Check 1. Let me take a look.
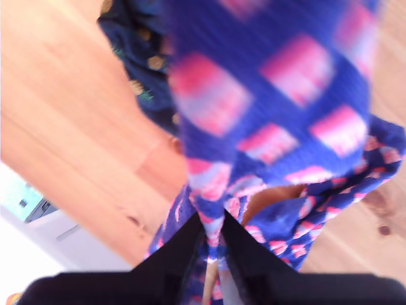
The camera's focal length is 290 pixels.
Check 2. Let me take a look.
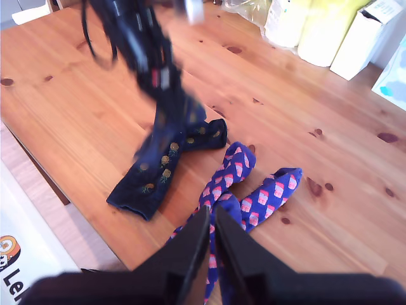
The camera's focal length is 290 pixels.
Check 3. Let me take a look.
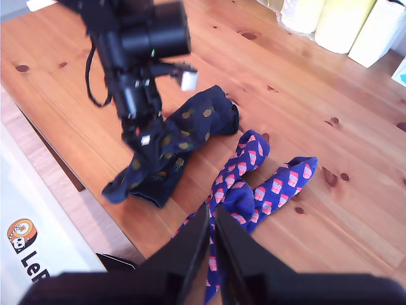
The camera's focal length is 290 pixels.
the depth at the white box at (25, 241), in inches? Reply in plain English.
15.6 inches, roughly.
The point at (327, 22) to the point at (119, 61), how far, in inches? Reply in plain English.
Looks like 21.5 inches.
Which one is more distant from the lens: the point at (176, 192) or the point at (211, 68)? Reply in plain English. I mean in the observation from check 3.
That would be the point at (211, 68).
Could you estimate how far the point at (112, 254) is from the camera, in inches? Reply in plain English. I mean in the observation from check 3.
Around 16.1 inches.
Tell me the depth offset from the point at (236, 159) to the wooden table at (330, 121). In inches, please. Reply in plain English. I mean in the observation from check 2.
Roughly 5.7 inches.
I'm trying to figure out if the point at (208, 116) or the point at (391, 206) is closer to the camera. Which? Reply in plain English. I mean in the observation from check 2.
The point at (391, 206) is the nearer one.
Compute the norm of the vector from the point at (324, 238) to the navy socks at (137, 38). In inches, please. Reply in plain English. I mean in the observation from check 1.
Somewhere around 11.3 inches.
